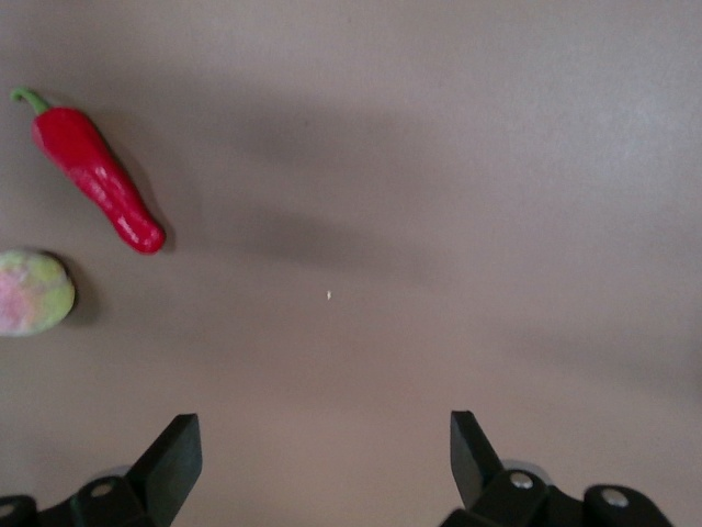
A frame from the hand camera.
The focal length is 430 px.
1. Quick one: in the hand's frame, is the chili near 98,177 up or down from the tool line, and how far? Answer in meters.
Shift 0.109 meters up.
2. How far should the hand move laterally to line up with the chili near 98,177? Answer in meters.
Roughly 0.192 meters left.
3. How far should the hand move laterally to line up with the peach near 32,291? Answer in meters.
Roughly 0.269 meters left.
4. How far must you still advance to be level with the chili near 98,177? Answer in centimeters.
Around 18.9 centimeters forward.
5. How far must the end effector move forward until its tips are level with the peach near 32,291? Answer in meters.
0.210 meters ahead.
